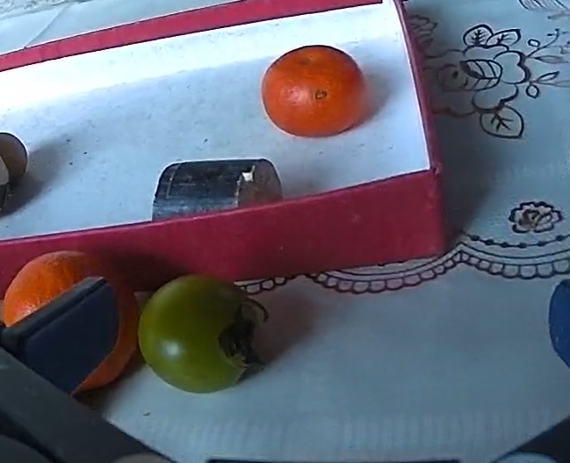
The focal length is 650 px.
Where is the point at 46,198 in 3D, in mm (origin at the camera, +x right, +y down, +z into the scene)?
(-113, -13, 296)

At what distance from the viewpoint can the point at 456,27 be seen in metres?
0.341

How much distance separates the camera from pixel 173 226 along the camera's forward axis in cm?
20.1

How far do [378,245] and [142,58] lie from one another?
0.739 feet

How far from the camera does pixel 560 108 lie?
0.841 ft

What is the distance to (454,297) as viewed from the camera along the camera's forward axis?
0.195 m

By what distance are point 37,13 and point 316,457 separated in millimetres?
545

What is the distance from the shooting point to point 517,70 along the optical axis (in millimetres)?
290

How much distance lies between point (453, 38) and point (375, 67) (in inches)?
2.06

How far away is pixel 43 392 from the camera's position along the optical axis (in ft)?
0.249

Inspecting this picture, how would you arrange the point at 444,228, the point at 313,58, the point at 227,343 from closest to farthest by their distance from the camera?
the point at 227,343
the point at 444,228
the point at 313,58

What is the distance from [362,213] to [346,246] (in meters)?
0.015

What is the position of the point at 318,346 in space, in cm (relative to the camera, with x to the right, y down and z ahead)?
(1.0, 3.4, 19.3)

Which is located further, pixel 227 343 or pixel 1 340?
pixel 227 343

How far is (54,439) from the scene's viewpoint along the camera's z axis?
2.63 inches

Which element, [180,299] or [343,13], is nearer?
[180,299]

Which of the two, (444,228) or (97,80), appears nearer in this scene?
(444,228)

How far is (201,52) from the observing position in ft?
1.194

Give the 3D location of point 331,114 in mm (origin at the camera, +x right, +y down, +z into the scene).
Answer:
(19, -48, 267)

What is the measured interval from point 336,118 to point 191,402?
0.447 feet

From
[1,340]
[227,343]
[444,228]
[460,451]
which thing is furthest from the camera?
[444,228]

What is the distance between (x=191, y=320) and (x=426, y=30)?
9.55 inches

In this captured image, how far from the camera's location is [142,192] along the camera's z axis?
28.1 centimetres
